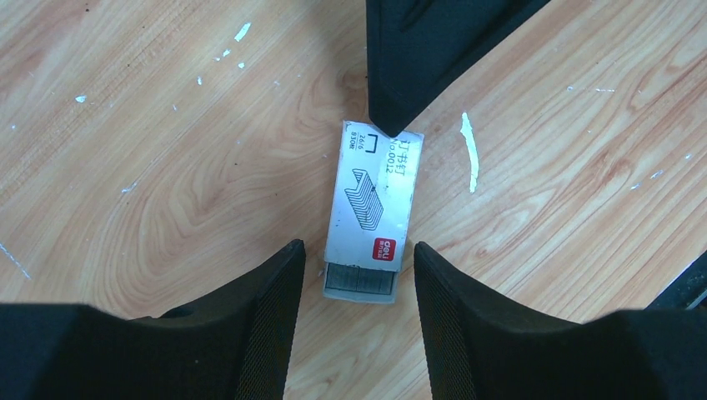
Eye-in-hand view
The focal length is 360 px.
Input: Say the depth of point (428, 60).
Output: That's 112 mm.
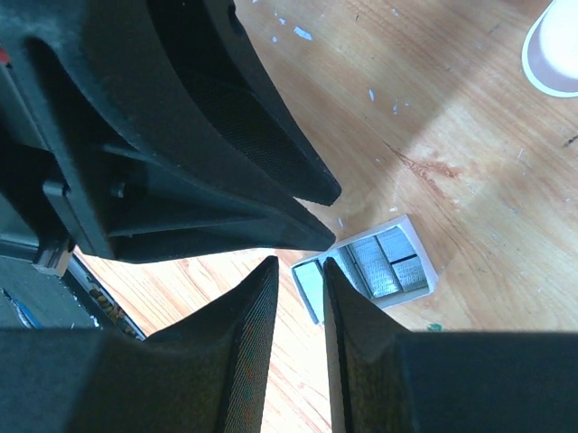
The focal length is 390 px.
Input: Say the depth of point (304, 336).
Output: That's 195 mm.
